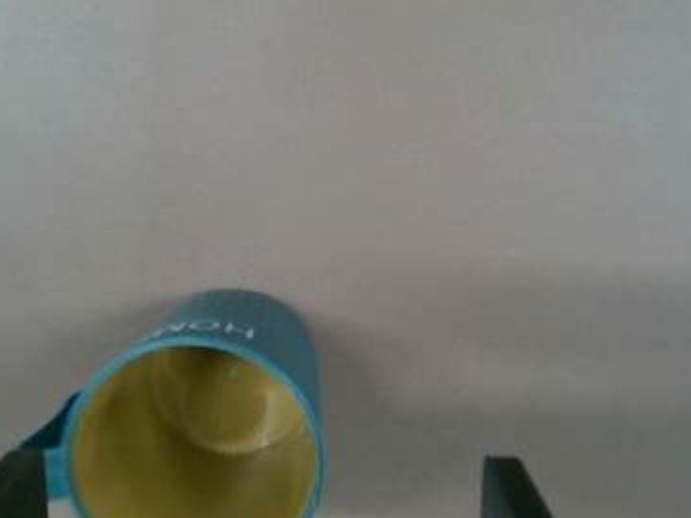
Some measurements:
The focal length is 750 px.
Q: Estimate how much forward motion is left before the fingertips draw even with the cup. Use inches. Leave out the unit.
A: 5.8
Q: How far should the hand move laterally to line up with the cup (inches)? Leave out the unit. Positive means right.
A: -1.8
